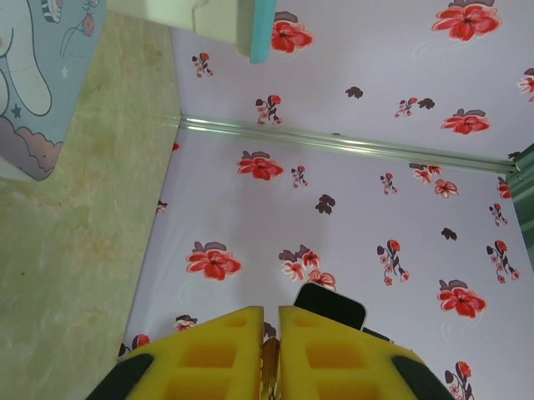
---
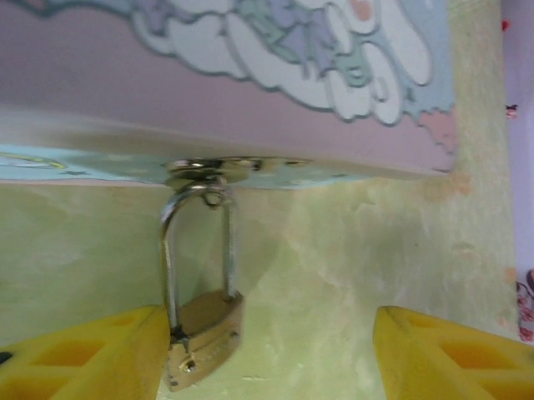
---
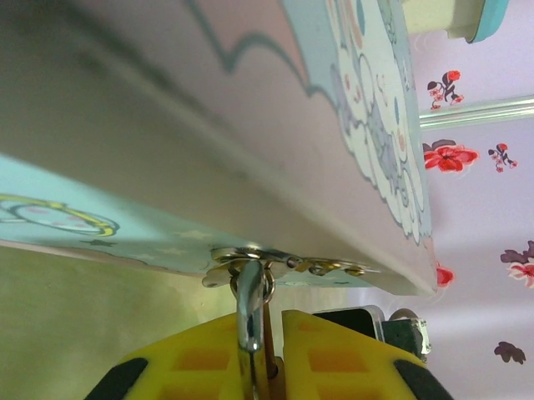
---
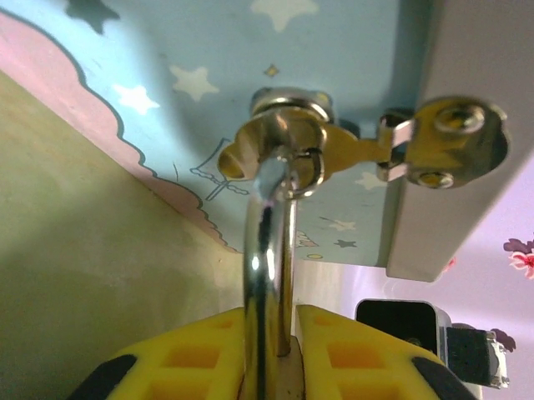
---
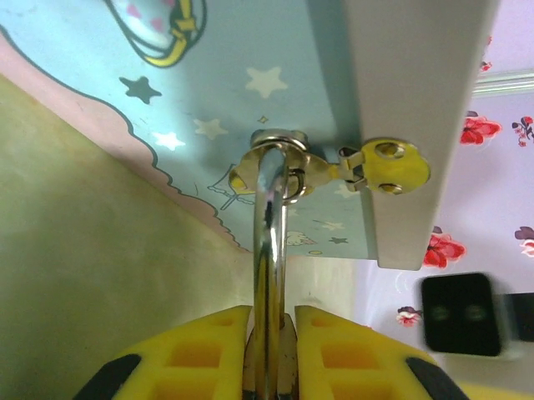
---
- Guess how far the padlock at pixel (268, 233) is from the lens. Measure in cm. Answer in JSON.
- {"answer_cm": 6.2}
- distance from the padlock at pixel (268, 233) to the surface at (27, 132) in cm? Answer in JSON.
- {"answer_cm": 5.0}
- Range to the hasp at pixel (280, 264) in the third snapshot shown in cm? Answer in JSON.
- {"answer_cm": 7.7}
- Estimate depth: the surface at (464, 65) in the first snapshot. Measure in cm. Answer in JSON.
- {"answer_cm": 67.0}
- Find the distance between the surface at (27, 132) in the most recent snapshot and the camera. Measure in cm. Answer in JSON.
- {"answer_cm": 6.2}
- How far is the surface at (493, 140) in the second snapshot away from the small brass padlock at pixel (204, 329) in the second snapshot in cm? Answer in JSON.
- {"answer_cm": 51.0}
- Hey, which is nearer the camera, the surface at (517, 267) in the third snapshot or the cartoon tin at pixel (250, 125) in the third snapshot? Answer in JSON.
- {"answer": "cartoon tin at pixel (250, 125) in the third snapshot"}
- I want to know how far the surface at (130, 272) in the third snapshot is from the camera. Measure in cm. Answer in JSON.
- {"answer_cm": 11.5}
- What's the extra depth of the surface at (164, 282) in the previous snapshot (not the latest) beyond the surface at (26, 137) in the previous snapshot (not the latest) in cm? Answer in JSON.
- {"answer_cm": 3.8}
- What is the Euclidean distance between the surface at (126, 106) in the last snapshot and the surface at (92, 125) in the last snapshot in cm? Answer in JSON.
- {"answer_cm": 1.1}
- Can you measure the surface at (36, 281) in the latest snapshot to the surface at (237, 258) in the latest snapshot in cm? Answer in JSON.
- {"answer_cm": 8.9}
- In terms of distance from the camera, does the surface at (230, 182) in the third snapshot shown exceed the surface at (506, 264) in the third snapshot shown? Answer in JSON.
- {"answer": false}
